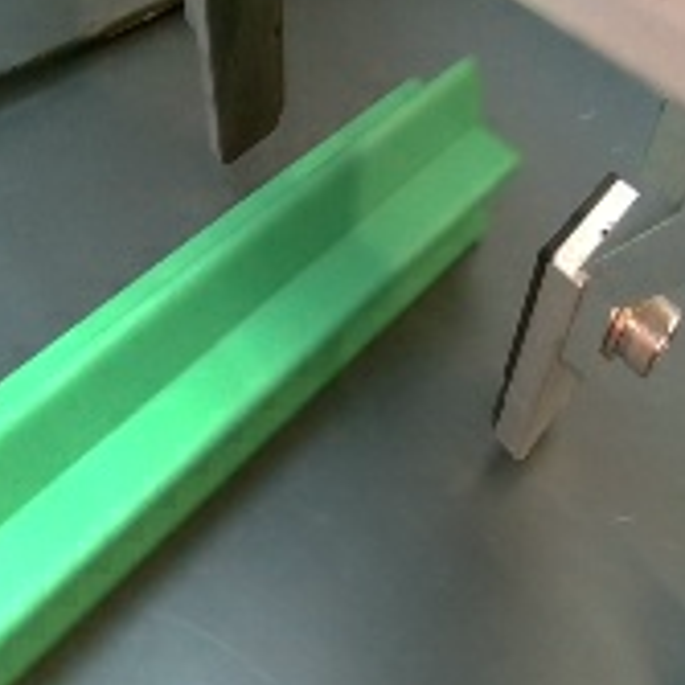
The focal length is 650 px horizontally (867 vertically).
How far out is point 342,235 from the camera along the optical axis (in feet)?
0.438

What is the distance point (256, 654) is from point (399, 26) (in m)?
0.165

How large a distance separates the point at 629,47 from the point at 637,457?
8.7 cm

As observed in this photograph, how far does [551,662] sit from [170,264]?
8.8 cm

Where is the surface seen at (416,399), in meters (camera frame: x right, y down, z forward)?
(0.016, 0.010, 0.142)

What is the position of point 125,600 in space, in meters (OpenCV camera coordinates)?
(-0.040, 0.036, 0.117)

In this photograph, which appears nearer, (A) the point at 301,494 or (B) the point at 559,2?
(B) the point at 559,2

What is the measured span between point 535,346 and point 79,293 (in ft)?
0.350

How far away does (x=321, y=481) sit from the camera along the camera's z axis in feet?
0.428

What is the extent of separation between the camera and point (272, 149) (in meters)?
0.185

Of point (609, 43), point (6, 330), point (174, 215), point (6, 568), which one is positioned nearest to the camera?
point (609, 43)

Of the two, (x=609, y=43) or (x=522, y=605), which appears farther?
(x=522, y=605)

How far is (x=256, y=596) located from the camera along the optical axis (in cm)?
11.8

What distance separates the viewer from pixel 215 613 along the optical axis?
116 mm

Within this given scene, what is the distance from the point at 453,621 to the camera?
11.6cm

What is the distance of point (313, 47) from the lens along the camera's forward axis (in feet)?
0.695

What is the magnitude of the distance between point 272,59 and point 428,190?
5.5 cm

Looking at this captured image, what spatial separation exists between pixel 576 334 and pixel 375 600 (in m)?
0.051

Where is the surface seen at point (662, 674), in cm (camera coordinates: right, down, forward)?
(5.7, 4.4, 11.2)

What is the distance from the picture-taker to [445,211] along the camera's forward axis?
139 mm

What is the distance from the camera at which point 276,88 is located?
174mm

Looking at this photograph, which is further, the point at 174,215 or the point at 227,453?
the point at 174,215

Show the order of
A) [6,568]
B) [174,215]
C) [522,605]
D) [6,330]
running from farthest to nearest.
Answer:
[174,215] → [6,330] → [522,605] → [6,568]
